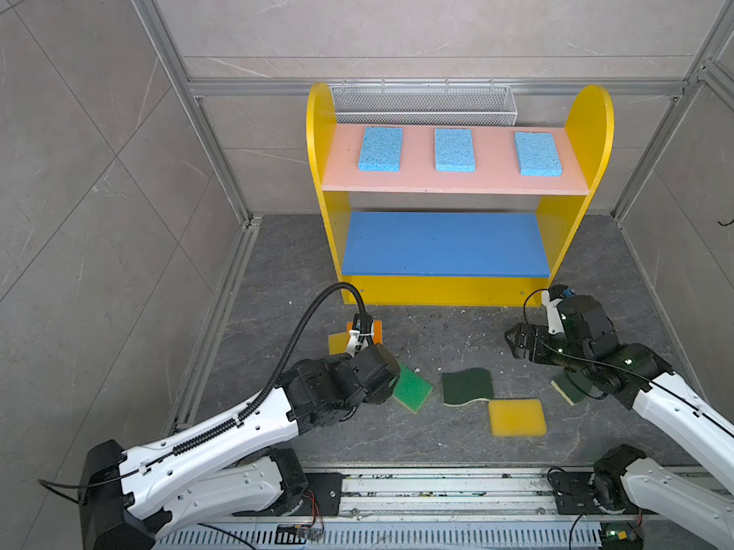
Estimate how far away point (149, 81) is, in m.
0.833
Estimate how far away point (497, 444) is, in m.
0.812
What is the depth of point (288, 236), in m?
1.181
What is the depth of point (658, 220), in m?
1.085
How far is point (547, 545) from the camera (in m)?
0.707
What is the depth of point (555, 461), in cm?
79.7
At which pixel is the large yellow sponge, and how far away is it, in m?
(507, 418), 0.828 m
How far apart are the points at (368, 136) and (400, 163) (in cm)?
9.8
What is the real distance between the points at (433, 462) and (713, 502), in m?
0.465
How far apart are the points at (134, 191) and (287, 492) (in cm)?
63.9
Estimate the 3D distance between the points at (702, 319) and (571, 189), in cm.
54.9
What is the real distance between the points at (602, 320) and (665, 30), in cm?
68.9
